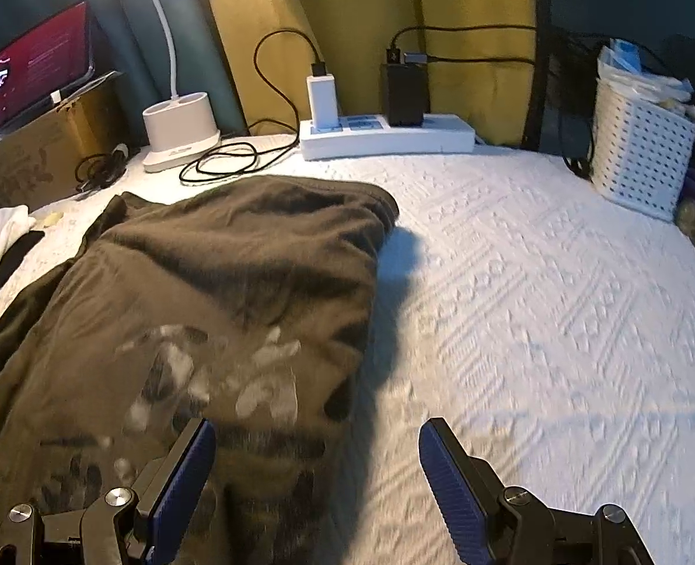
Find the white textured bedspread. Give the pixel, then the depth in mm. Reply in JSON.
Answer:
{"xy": [554, 312], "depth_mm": 187}

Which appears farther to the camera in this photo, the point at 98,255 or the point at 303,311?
the point at 98,255

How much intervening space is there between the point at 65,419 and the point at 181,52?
0.437 meters

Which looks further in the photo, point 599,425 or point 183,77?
point 183,77

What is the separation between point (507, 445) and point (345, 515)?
2.95 inches

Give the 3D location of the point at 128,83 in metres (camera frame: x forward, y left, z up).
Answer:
(0.384, 0.296, 0.297)

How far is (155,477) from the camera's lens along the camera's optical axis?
0.071m

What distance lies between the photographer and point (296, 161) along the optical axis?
36.2 centimetres

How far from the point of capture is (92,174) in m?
0.372

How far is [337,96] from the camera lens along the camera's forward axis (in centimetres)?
37.7

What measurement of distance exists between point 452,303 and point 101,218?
0.964 ft

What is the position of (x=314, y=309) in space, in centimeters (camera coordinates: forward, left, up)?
(17.0, 1.6, -1.3)

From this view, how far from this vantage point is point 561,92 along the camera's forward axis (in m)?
0.304

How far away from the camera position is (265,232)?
22.0cm

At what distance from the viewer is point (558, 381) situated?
153 millimetres

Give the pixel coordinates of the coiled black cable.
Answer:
[227,157]

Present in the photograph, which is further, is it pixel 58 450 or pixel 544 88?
pixel 544 88

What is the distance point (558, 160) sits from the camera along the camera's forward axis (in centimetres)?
35.3

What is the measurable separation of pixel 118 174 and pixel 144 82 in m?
0.141
